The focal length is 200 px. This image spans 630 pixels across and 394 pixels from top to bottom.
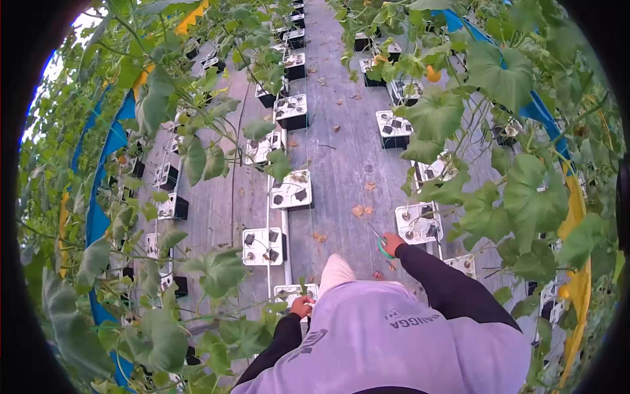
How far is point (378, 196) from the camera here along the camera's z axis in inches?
60.14

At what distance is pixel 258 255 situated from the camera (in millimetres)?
1325

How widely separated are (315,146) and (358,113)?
1.752ft

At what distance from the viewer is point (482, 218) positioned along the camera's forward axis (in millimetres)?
421

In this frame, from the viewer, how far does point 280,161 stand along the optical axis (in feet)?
3.348

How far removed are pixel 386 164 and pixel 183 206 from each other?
2.093 meters

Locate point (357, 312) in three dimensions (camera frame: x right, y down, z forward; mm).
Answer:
(58, 195, 325)

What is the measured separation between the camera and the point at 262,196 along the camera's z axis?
1.676m

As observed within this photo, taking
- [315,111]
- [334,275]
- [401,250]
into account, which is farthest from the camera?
[315,111]

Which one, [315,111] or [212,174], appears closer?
[212,174]

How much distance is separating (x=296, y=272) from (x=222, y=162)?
999mm

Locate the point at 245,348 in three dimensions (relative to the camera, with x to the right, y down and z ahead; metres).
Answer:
(-0.229, 0.410, 0.434)

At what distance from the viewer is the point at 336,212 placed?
154.6 centimetres

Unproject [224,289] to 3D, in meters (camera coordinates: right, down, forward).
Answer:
(-0.232, 0.194, 0.394)

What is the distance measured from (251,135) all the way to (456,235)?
1134 millimetres

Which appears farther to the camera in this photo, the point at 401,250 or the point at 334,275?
the point at 334,275

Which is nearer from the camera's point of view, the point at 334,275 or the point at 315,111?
the point at 334,275

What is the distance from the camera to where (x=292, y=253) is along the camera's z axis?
4.947 ft

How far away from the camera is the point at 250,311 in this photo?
3.031ft

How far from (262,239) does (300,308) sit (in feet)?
2.577

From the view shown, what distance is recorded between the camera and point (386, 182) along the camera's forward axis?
1551 millimetres

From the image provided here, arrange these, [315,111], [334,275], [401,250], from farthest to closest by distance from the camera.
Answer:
1. [315,111]
2. [334,275]
3. [401,250]

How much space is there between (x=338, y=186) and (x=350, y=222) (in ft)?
1.010
